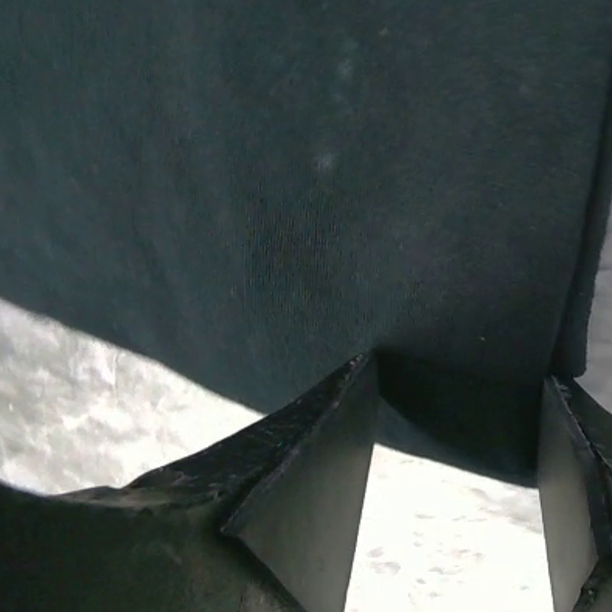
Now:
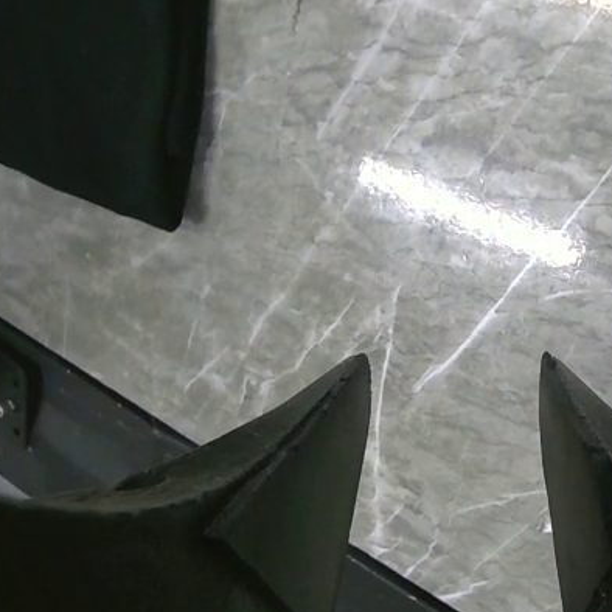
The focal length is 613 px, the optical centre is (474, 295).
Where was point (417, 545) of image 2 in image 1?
out of view
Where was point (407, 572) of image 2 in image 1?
out of view
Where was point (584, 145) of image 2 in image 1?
out of view
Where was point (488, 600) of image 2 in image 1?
out of view
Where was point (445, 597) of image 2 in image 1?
out of view
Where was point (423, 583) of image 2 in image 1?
out of view
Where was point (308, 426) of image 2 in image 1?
on the gripper
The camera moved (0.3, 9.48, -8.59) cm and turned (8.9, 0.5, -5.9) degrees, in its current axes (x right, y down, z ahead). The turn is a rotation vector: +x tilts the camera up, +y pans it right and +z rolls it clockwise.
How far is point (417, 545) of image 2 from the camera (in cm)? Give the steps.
Match in image 1: out of view, so can't triangulate
Estimated depth ≈ 30.0 cm
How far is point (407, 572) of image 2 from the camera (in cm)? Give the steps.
Match in image 1: out of view, so can't triangulate
Estimated depth ≈ 30.7 cm
